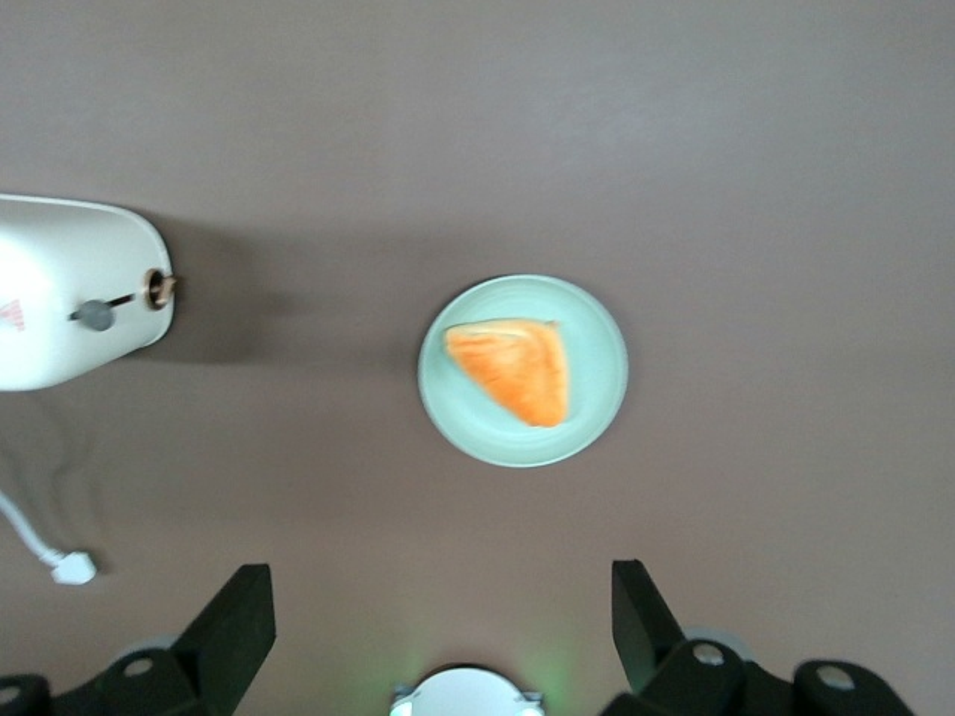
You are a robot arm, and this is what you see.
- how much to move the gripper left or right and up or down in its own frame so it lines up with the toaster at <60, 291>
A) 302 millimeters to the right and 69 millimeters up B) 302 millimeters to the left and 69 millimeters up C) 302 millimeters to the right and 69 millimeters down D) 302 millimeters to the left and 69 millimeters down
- B
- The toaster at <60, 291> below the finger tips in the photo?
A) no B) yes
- A
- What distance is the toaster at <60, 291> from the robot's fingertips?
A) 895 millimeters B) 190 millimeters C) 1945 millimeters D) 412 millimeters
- D
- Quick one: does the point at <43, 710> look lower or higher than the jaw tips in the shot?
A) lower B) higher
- A
